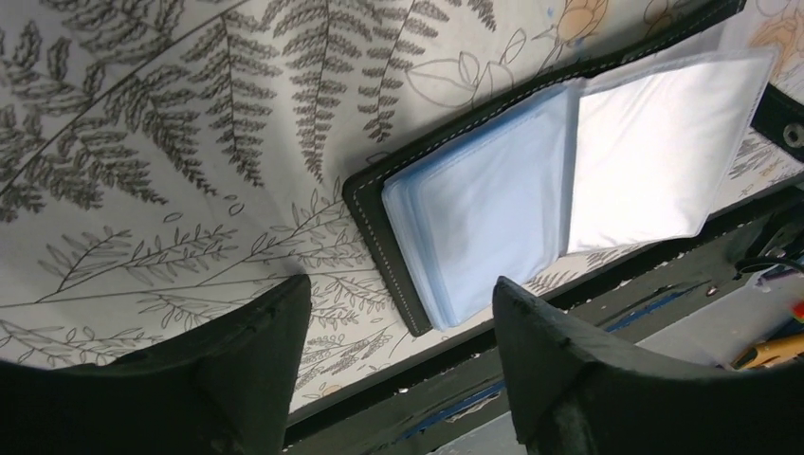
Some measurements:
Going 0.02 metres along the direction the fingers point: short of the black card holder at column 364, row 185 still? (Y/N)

N

